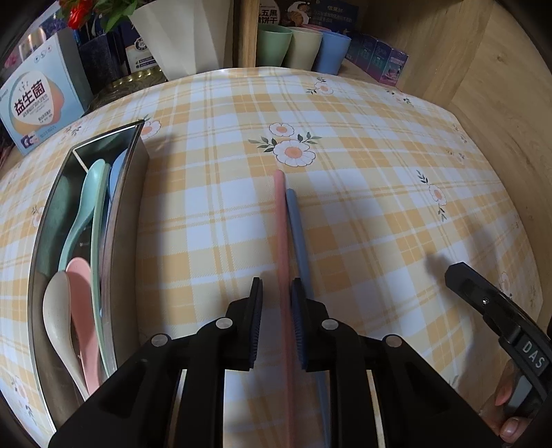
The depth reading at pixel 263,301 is 12.7 cm.
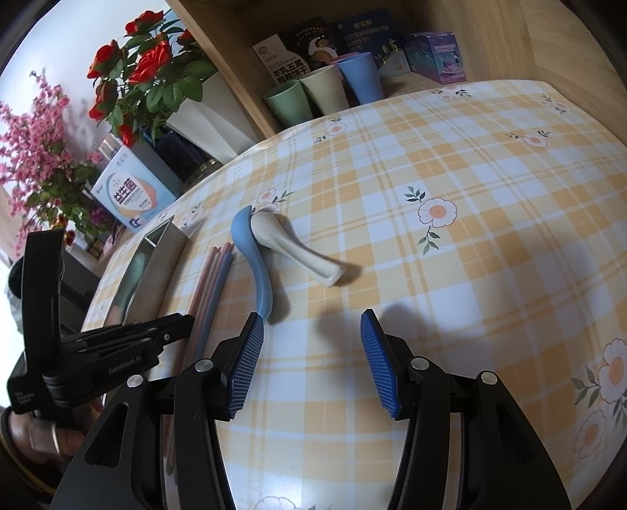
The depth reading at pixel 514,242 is 11.4 cm.
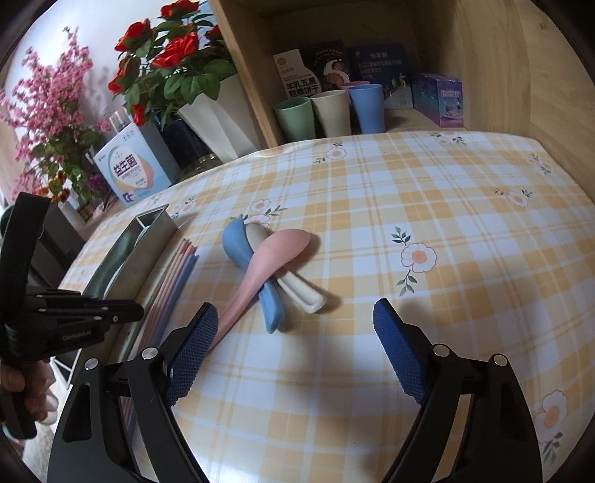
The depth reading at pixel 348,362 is 12.7 cm.
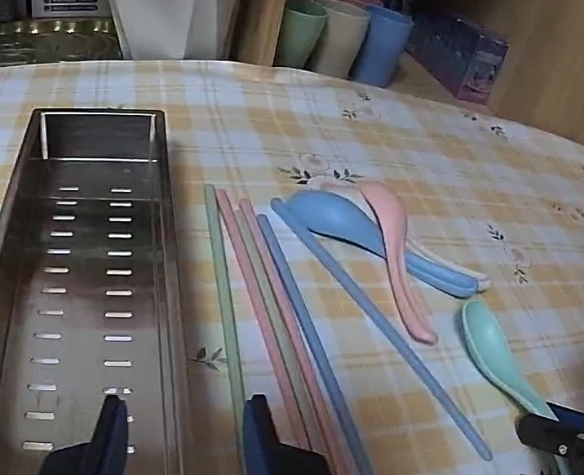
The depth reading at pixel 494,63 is 71.1 cm.
